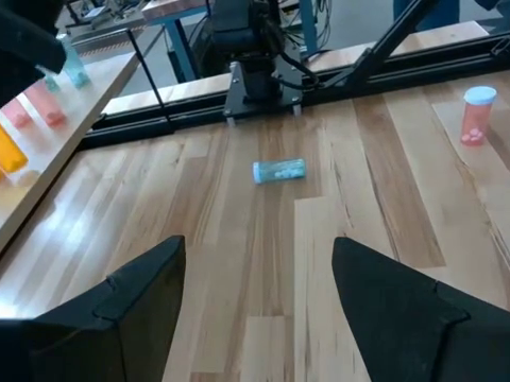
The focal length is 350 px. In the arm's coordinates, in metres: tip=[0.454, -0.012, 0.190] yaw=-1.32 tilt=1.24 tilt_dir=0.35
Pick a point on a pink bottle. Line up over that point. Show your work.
Pink bottle: at (481, 94)
Spot straight below the gripper: below the picture
Error right in the picture ≈ 0.224 m
Error up in the picture ≈ 0.276 m
Picture right, in the arm's axes = (cos(yaw), sin(yaw)) = (cos(-1.32), sin(-1.32)) = (0.248, -0.969)
Picture up, in the arm's axes = (-sin(yaw), cos(yaw)) = (0.969, 0.248)
Move = error right × picture right + error up × picture up = 0.224 × (0.248, -0.969) + 0.276 × (0.969, 0.248) = (0.323, -0.149) m
Target = tip + move = (0.454, -0.012) + (0.323, -0.149) = (0.777, -0.161) m
Distance to move = √(0.323² + (-0.149)²) = 0.356 m
Lined up already (within 0.02 m)? 0.356 ≥ 0.02, so no
